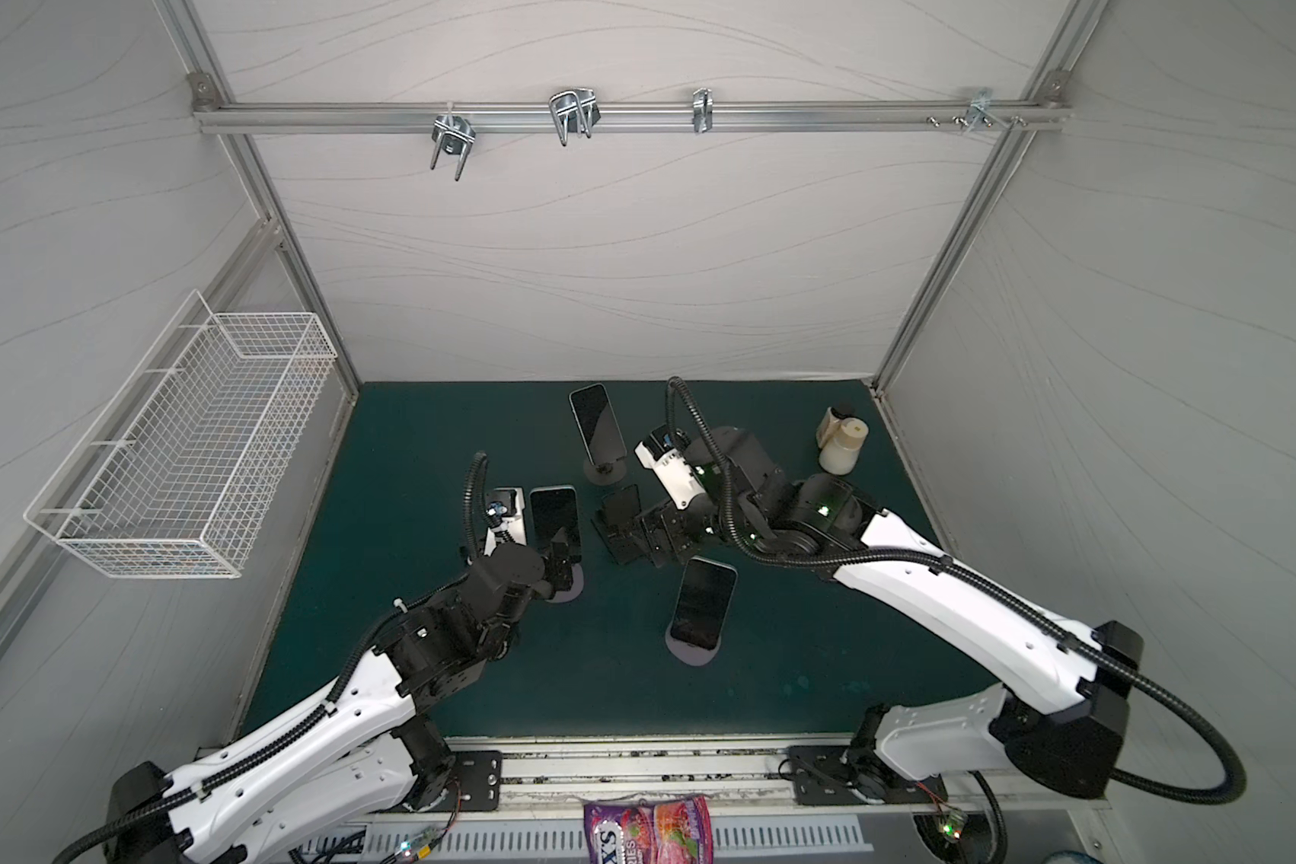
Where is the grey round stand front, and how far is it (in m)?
(697, 655), 0.854 m
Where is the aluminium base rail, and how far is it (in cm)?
(735, 780), 76.4 cm
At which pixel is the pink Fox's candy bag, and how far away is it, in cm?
(667, 850), 67.8 cm
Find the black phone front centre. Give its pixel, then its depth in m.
(706, 613), 0.786 m
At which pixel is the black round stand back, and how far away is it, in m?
(599, 473), 1.101 m
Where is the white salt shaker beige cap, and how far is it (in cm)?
(840, 457), 106.3 cm
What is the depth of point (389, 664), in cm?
51.0
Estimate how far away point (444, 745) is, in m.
0.676
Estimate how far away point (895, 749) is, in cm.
62.0
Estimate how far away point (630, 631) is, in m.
0.902
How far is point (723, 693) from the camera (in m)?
0.828
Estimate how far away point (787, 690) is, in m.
0.832
